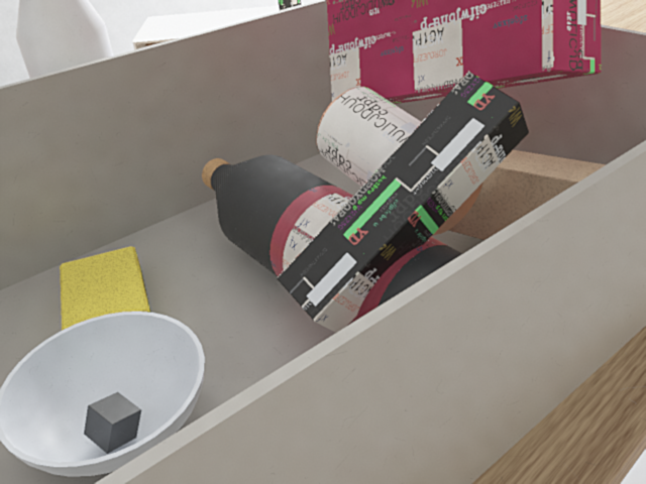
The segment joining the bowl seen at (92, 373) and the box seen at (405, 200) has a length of 251 millimetres.
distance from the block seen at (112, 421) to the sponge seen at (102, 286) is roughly 153 millimetres
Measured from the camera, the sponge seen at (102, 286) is 494 millimetres away.
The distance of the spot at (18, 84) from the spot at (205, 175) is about 175 millimetres.
